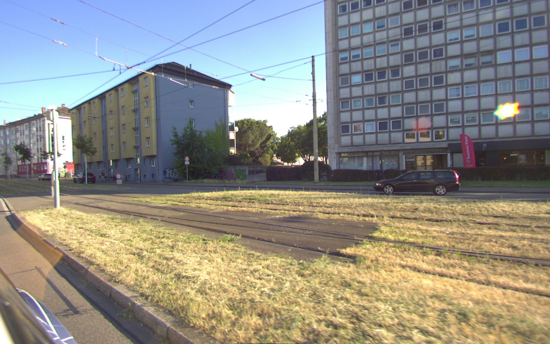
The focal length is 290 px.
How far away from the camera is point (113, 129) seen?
47.6 metres

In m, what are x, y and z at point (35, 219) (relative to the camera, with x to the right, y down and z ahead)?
(-7.37, 1.47, 8.97)

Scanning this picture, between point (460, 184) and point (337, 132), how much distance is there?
20.7 m

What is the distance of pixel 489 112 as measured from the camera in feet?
97.1

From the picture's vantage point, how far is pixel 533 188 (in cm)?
1832

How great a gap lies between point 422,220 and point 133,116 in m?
46.1

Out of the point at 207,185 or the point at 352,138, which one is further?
the point at 352,138

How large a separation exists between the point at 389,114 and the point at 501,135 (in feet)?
35.7

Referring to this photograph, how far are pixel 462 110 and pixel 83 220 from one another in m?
34.8

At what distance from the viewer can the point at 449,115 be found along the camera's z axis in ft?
101

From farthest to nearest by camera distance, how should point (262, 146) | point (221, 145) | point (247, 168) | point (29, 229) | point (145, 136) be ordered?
1. point (262, 146)
2. point (221, 145)
3. point (145, 136)
4. point (247, 168)
5. point (29, 229)

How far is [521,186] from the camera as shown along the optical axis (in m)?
19.3

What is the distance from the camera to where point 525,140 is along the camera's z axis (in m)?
28.1

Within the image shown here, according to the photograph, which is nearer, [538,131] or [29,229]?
[29,229]

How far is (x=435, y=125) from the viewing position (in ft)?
103

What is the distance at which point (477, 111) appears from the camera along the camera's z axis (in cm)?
2976

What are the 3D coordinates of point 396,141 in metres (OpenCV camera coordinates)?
(14.54, -3.37, 33.21)

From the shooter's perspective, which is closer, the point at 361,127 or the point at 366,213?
the point at 366,213

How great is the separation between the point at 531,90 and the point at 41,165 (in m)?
99.6

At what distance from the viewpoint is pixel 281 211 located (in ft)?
31.1

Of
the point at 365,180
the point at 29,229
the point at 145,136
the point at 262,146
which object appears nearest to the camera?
the point at 29,229

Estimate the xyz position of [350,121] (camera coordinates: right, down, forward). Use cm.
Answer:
(983, -591, 3532)

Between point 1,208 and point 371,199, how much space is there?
16.9 metres
